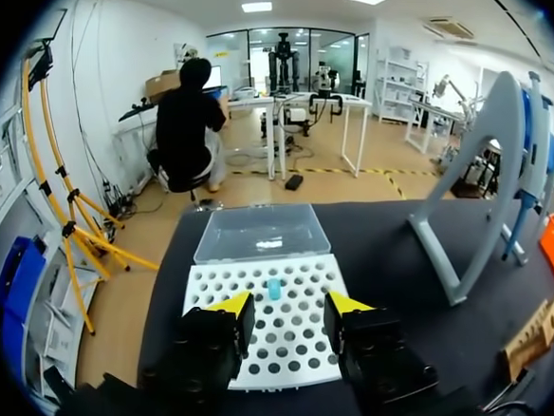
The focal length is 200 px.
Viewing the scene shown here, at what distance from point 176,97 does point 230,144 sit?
1.756 m

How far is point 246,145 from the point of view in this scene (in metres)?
2.574

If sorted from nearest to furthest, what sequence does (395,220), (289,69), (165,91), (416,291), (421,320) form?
1. (421,320)
2. (416,291)
3. (395,220)
4. (165,91)
5. (289,69)

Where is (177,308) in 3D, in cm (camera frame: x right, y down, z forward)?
(-11.7, 11.4, 19.3)

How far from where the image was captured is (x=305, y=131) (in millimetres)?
2781

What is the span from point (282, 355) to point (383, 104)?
4657 millimetres

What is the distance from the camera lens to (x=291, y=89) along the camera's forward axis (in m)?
2.516

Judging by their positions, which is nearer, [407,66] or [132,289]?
[132,289]

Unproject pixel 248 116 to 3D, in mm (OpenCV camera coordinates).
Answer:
(-611, -1889, 3834)

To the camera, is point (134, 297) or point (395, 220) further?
point (134, 297)

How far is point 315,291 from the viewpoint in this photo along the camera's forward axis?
14.5 cm

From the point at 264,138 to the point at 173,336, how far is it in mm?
2822

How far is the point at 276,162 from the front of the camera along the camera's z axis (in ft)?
6.872

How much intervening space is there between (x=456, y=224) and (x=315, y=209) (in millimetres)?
285

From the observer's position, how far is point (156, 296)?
8.03 inches

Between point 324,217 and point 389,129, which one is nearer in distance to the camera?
point 324,217

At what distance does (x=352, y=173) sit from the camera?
1904 millimetres

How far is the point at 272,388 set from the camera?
0.089 metres

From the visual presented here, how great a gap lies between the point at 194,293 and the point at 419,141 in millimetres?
3951

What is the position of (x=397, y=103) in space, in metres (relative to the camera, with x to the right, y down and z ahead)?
(2.594, -2.352, 3.402)

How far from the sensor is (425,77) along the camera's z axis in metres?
2.889

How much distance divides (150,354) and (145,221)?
67.05 inches

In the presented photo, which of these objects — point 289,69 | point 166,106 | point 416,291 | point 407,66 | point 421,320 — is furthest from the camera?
point 407,66
